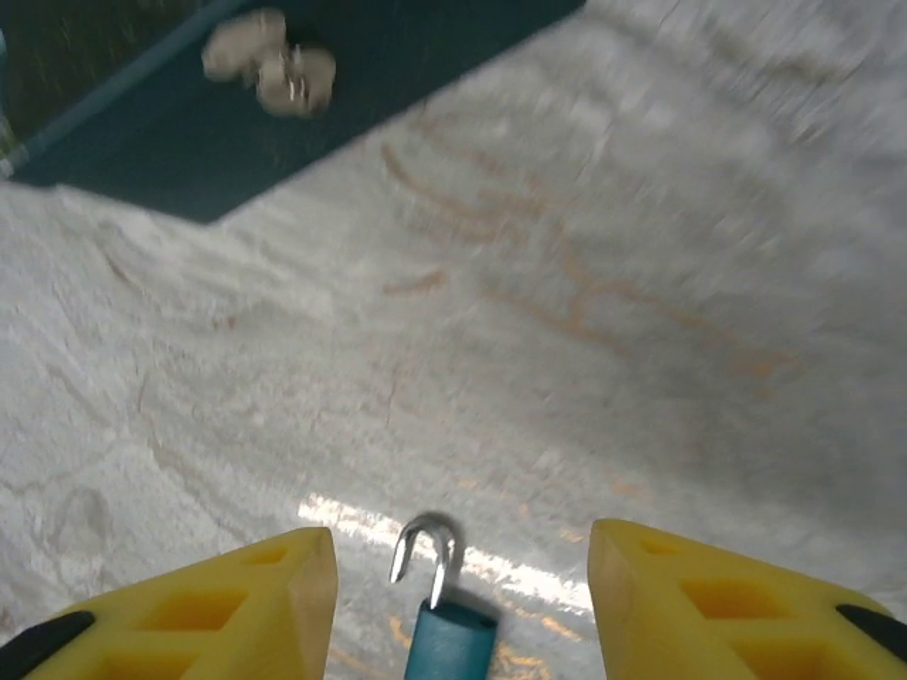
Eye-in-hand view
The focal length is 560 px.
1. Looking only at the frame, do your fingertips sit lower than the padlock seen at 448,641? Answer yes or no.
No
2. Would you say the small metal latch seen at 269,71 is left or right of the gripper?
Left
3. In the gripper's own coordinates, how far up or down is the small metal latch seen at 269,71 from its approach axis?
7.4 centimeters up
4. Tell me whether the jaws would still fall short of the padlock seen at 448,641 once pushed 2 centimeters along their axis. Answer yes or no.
Yes
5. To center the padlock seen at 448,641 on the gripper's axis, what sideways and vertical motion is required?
0.3 centimeters left and 7.9 centimeters down
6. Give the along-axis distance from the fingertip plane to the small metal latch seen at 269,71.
Roughly 9.0 centimeters
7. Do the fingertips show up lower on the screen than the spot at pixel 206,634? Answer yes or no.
No
